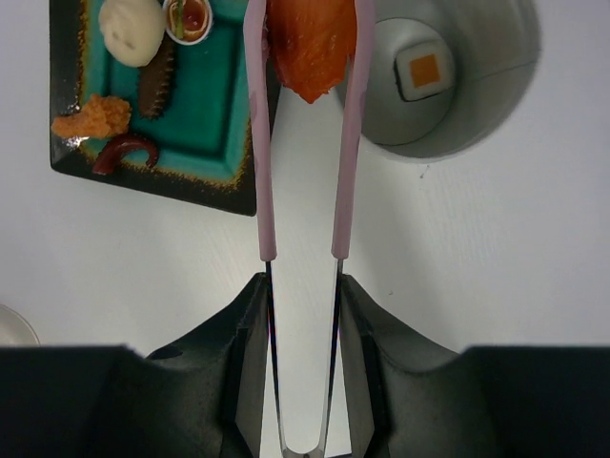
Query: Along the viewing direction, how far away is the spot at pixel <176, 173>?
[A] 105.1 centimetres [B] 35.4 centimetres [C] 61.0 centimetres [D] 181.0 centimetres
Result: B
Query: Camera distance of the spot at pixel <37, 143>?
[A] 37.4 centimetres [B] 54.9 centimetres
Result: A
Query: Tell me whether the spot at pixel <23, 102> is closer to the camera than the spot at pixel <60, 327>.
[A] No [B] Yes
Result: B
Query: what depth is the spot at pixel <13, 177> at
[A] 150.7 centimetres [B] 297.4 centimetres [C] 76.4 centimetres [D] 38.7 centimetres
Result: D
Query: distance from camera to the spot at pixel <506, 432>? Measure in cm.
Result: 3.0 centimetres
